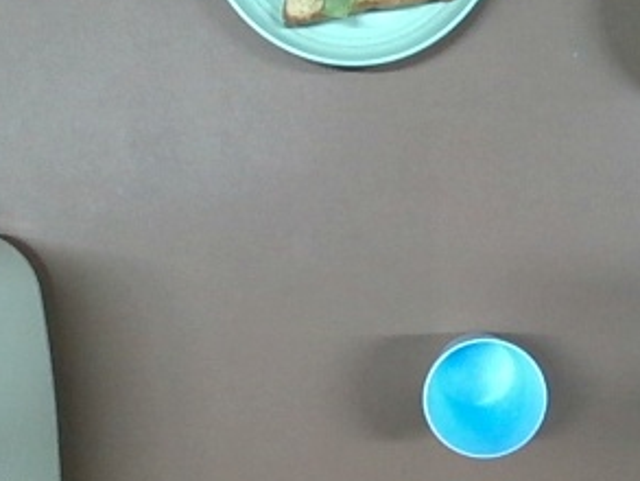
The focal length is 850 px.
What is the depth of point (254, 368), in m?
0.612
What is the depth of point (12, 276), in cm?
55.0
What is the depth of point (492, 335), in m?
0.607
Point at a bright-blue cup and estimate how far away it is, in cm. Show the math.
Location: (488, 392)
Opposite edges: (424, 396), (547, 396)
Span in pixels = 547 - 424 = 123 px
Real span ≈ 8.5 cm
Distance from the camera = focal length × real span / span in pixels = 850 × 8.5 / 123 = 58.7 cm
